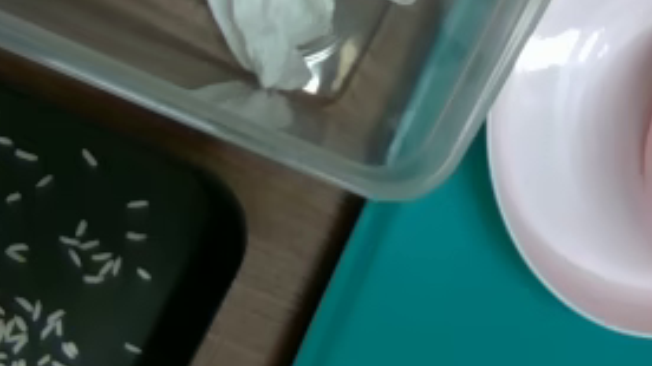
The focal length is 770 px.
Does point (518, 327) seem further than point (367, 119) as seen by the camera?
Yes

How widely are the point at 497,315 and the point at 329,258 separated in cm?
7.5

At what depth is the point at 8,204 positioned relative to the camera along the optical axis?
272 mm

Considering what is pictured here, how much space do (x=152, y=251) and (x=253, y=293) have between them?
40mm

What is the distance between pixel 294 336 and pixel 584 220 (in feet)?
0.411

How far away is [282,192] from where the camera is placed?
0.290 m

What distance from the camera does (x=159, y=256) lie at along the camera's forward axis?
11.18 inches

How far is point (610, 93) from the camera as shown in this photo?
297 millimetres

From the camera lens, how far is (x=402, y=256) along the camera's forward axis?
303mm

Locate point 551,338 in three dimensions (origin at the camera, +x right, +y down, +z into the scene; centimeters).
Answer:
(9.7, 6.7, 32.0)

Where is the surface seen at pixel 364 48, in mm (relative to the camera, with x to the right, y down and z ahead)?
(15, -49, 281)

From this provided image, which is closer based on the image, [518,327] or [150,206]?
[150,206]

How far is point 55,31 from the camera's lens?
258 mm

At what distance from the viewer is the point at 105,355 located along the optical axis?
0.286 metres

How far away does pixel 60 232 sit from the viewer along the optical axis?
0.906 feet

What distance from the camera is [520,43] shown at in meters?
0.190

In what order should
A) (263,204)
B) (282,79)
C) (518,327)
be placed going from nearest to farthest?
(282,79), (263,204), (518,327)

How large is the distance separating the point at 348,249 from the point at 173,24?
10.1cm

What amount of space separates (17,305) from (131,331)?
1.46 inches

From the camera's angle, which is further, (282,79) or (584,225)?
(584,225)

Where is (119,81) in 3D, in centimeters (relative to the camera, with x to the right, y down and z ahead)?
(-4.6, -2.3, 18.4)

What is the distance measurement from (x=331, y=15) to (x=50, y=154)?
0.104 m

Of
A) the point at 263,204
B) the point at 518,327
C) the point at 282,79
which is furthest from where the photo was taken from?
the point at 518,327
